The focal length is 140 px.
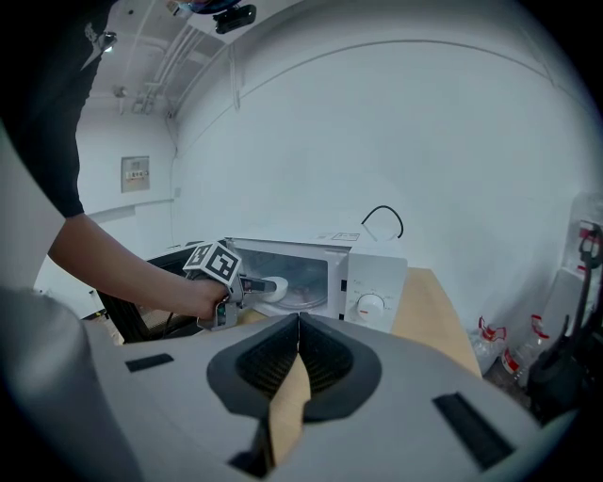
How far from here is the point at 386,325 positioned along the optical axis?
0.180 m

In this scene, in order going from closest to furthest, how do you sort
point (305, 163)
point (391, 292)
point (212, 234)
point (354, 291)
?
point (391, 292) < point (354, 291) < point (305, 163) < point (212, 234)

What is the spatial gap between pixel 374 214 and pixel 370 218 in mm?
30

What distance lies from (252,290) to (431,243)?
30.56 inches

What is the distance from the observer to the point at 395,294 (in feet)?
0.551

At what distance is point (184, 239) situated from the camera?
70.74 inches

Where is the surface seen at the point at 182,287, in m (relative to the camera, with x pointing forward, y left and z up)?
(0.183, 0.192, -0.076)

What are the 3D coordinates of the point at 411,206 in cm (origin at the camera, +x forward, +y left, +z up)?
(56.0, -51.2, 15.8)

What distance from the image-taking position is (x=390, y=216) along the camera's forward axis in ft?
2.016

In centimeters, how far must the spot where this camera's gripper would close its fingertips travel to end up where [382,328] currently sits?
17.4

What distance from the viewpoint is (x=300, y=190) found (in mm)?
809

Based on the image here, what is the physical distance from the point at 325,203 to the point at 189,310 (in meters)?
0.723

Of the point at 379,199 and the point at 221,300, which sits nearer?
the point at 221,300

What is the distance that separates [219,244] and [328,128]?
0.795 metres

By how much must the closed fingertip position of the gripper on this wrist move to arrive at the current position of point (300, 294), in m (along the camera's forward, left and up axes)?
(0.313, -0.002, -0.112)

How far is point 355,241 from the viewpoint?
241mm

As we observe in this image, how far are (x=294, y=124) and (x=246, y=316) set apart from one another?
100.7 cm

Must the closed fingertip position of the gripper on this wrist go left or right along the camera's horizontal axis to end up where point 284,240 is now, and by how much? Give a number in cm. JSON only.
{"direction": "left", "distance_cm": 2.8}

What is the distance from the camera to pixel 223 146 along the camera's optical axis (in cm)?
104.2

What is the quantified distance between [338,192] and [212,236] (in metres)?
1.333

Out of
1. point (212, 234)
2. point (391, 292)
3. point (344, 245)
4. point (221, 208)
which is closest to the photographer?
point (391, 292)

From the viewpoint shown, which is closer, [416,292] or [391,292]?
[391,292]

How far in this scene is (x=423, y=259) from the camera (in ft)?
1.880

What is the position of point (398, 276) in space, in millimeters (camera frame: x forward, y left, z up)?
(162, -125, -47)

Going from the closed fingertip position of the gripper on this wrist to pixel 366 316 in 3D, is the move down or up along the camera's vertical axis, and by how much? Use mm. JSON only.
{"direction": "down", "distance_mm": 57}

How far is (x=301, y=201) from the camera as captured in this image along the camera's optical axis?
0.818 metres
